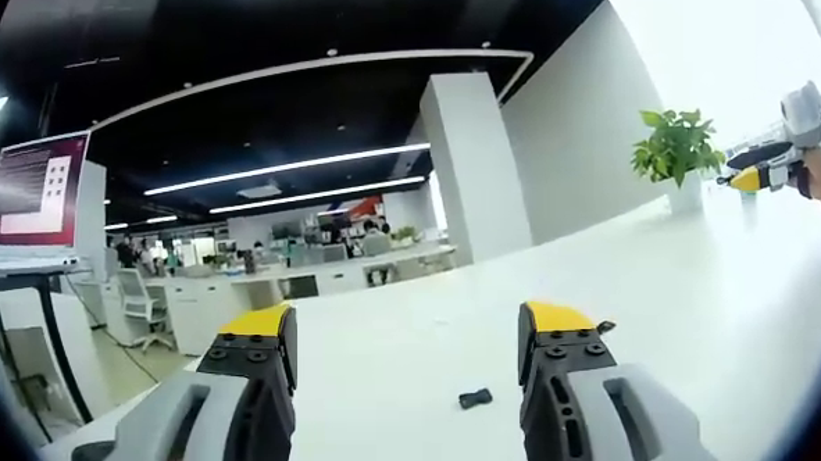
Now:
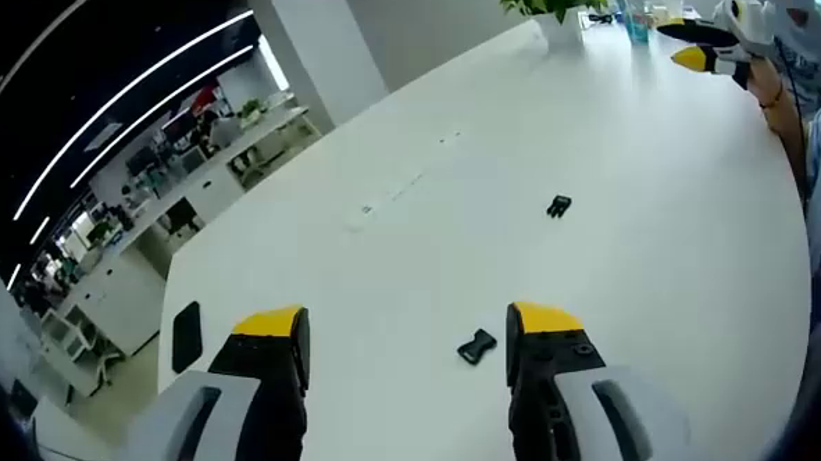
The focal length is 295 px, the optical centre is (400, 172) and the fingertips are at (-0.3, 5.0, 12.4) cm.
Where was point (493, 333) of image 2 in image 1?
[492, 392]
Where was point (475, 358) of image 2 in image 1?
[469, 406]
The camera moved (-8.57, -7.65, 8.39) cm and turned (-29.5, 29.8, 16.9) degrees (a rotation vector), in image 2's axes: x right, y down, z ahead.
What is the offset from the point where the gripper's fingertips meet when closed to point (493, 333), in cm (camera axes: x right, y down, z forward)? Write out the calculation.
Same point in image 1: (492, 392)
Lens distortion: too large to triangulate
Estimated depth: about 20.8 cm
Right of the camera: about 7.7 cm
Down from the camera: about 13.3 cm
From the fingertips = (right, down, depth) - fingertips = (7.7, 13.3, 20.8) - (-0.3, 5.0, 12.4) = (8.0, 8.3, 8.4) cm
Between the fingers? no
